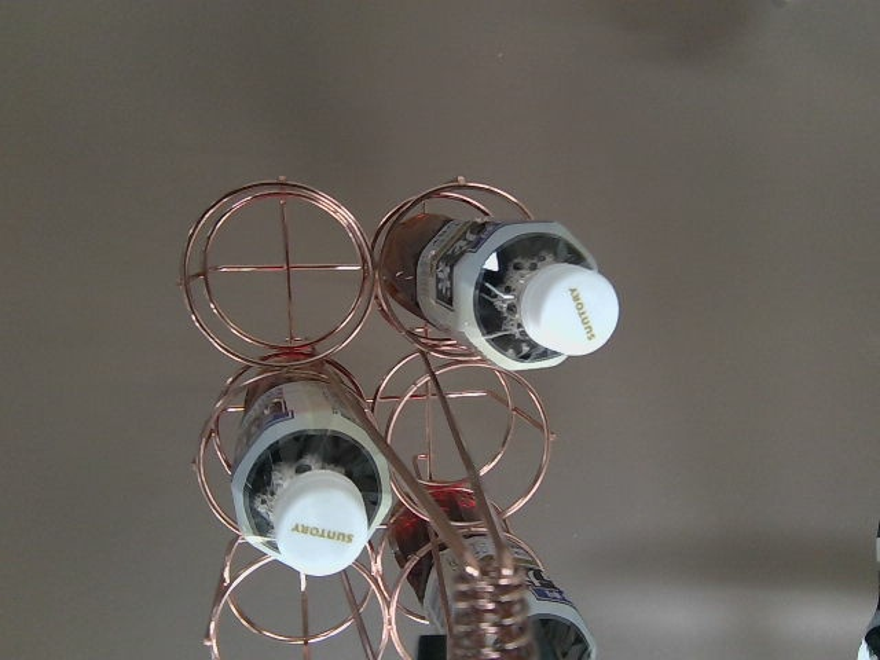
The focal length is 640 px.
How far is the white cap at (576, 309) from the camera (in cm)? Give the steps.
Physical size ≈ 3.7 cm
Edges: (520, 309), (618, 309)
Size in the image = 618 - 520 = 98 px
Depth = focal length * physical size / size in the image = 640 * 3.7 / 98 = 24.2 cm
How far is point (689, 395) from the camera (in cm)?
60.7
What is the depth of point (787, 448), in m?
0.629
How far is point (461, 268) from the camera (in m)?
0.278
